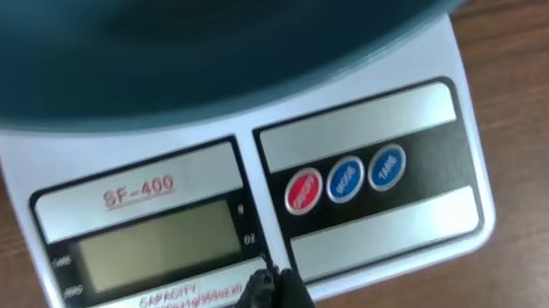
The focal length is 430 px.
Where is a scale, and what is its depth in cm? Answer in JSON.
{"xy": [329, 185], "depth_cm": 14.1}
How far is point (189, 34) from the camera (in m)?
0.12
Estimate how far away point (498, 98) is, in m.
0.16
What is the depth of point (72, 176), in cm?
13.5
